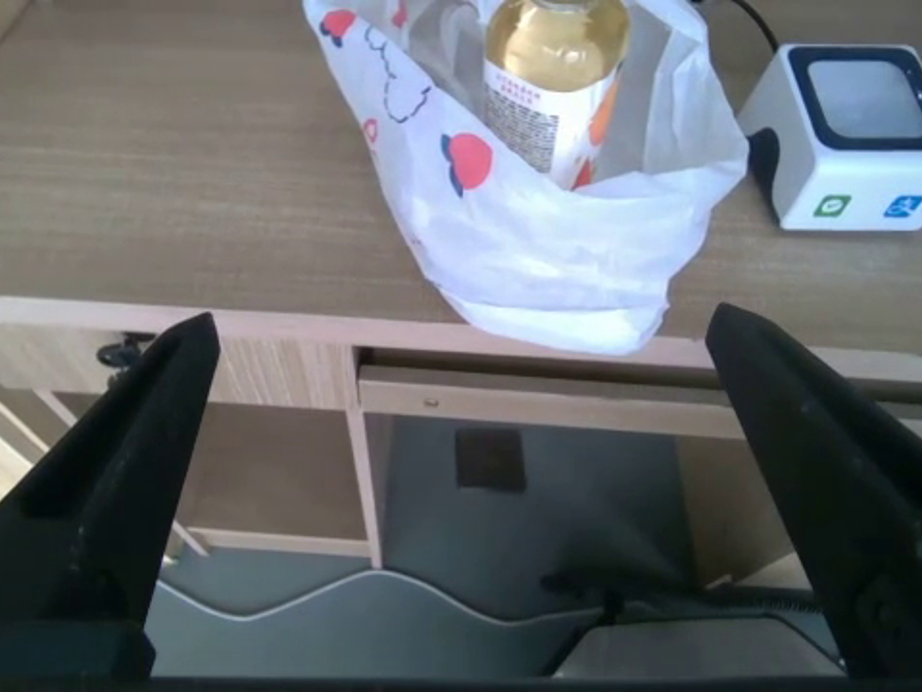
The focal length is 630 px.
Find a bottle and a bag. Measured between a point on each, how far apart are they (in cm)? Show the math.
Bottle: at (558, 39), depth ≈ 27.8 cm
Bag: at (548, 260), depth ≈ 30.4 cm
Difference across the image ≈ 9.6 cm
Depth difference = 30.4 − 27.8 = 2.6 cm
Distance = √(difference across the image² + depth difference²) = √(9.6² + 2.6²) = 9.9 cm
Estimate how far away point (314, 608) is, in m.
0.948
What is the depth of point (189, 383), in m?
0.114
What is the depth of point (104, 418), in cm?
9.6
